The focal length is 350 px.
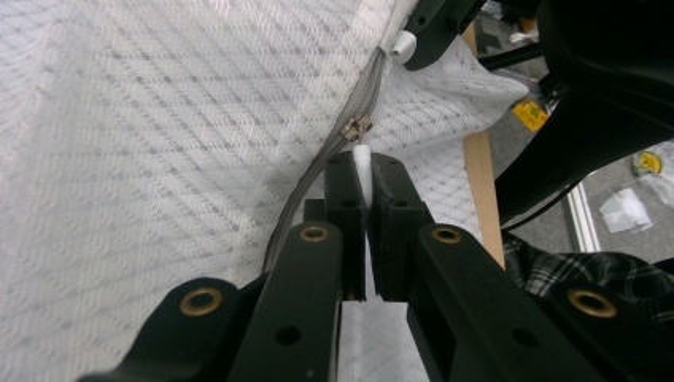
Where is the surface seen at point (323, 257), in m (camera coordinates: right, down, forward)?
(-0.003, 0.013, 0.068)

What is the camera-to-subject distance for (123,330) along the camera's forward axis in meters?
0.111

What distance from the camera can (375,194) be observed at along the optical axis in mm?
98

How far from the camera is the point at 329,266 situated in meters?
0.065

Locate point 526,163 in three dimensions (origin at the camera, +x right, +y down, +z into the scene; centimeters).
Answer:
(19.6, -2.9, 35.6)

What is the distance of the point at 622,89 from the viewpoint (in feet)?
0.709

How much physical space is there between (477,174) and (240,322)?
0.566 ft

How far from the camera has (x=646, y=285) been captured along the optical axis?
1.006 ft

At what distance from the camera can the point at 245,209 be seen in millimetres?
134

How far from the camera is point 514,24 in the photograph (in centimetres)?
150.1

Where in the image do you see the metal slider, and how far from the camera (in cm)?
[356,128], 13.7 cm

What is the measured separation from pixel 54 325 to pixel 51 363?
0.011m

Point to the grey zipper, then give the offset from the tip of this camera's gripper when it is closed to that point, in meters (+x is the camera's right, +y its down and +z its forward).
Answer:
(304, 185), offset (-0.023, -0.004, 0.026)

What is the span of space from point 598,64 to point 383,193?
0.677 ft

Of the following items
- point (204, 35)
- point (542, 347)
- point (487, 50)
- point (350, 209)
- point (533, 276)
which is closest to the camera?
point (542, 347)

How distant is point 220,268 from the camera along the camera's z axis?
0.428 ft

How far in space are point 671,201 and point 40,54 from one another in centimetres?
174.8

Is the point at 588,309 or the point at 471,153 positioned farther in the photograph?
the point at 471,153

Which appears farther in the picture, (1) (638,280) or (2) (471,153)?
(1) (638,280)
